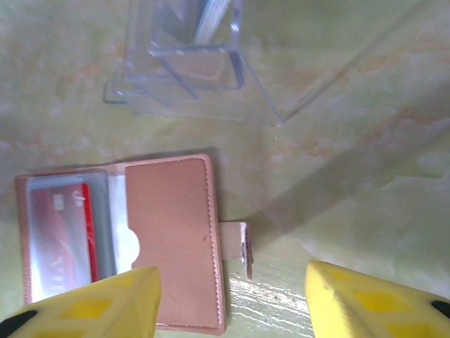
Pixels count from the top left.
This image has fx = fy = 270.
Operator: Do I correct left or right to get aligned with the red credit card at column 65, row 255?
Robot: Left.
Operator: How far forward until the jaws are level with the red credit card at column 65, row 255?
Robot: 7.6 centimeters.
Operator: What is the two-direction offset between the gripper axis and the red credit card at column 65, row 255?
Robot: Left: 11.4 centimeters, then down: 6.0 centimeters.
